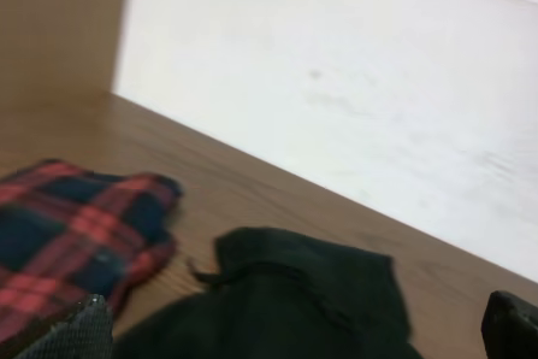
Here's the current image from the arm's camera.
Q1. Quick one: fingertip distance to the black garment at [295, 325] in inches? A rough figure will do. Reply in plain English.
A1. From the end effector fingertips to the black garment at [295, 325] it is 8 inches.

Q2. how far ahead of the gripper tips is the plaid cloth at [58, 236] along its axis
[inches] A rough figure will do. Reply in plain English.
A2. Along the tool axis, the plaid cloth sits beyond the tool tip by 7 inches.

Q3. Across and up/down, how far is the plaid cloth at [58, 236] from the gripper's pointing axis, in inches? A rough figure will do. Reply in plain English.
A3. Aligning the claw with the plaid cloth at [58, 236] in the gripper frame takes 7 inches left and 4 inches down.

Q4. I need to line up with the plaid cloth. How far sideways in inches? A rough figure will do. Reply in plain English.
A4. The off-center distance of the plaid cloth from the gripper centerline is 7 inches left.

